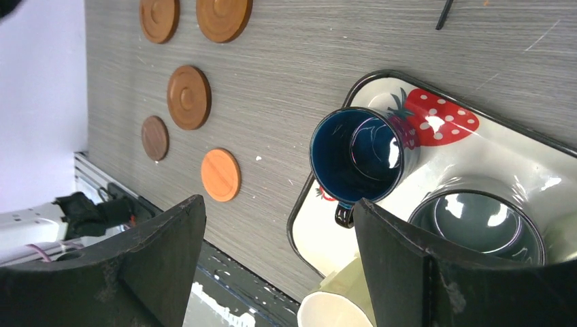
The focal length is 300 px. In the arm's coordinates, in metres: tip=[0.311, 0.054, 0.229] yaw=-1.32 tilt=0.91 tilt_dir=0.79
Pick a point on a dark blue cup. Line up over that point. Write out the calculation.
Dark blue cup: pixel (365, 149)
Where the gripper would land: (388, 162)
Gap right in the picture ≈ -0.024 m
Gap up in the picture ≈ 0.013 m
Picture right, in the arm's axes = (cos(yaw), sin(yaw)) = (cos(-1.32), sin(-1.32)) = (0.248, -0.969)
Picture up, in the arm's axes = (-sin(yaw), cos(yaw)) = (0.969, 0.248)
Move = gap right × picture right + gap up × picture up = -0.024 × (0.248, -0.969) + 0.013 × (0.969, 0.248) = (0.007, 0.026) m
New position = tip + move = (0.311, 0.054) + (0.007, 0.026) = (0.318, 0.080) m
Length of the move = √(0.007² + 0.026²) = 0.027 m
Lined up already (within 0.02 m)? 0.027 ≥ 0.02, so no
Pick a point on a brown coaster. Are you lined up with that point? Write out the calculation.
Brown coaster: pixel (223, 15)
Where the gripper would land: (388, 162)
Gap right in the picture ≈ -0.244 m
Gap up in the picture ≈ 0.204 m
Picture right, in the arm's axes = (cos(yaw), sin(yaw)) = (cos(-1.32), sin(-1.32)) = (0.248, -0.969)
Picture up, in the arm's axes = (-sin(yaw), cos(yaw)) = (0.969, 0.248)
Move = gap right × picture right + gap up × picture up = -0.244 × (0.248, -0.969) + 0.204 × (0.969, 0.248) = (0.137, 0.287) m
New position = tip + move = (0.311, 0.054) + (0.137, 0.287) = (0.448, 0.341) m
Length of the move = √(0.137² + 0.287²) = 0.318 m
Lined up (within 0.02 m)? 0.318 ≥ 0.02, so no
